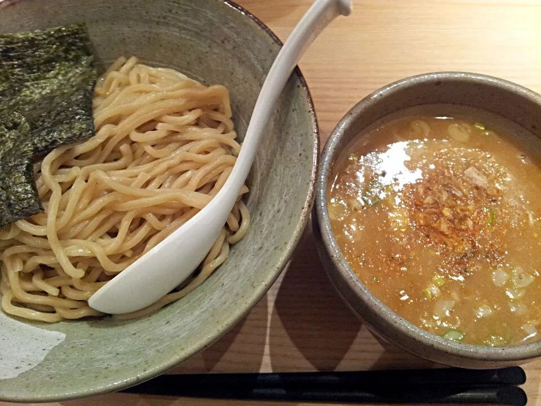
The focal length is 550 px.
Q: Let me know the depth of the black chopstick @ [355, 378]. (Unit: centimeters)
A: 27.5cm
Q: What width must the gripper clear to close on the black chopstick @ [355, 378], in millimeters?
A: 7mm
